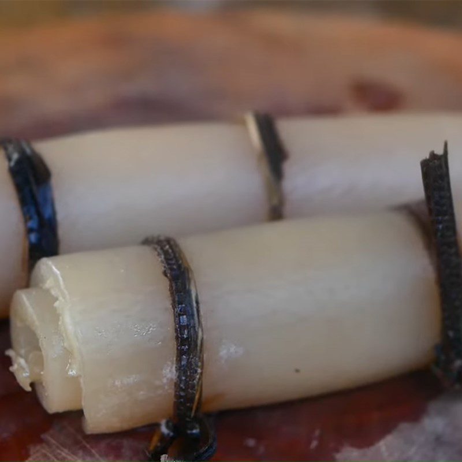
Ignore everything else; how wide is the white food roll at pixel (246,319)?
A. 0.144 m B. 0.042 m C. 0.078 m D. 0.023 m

B.

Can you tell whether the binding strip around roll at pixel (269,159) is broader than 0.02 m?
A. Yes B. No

B.

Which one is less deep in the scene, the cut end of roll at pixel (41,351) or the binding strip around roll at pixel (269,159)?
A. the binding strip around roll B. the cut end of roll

B.

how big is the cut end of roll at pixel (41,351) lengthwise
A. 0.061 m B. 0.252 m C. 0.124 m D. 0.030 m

D.

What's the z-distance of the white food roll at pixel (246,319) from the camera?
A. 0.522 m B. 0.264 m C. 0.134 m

B.

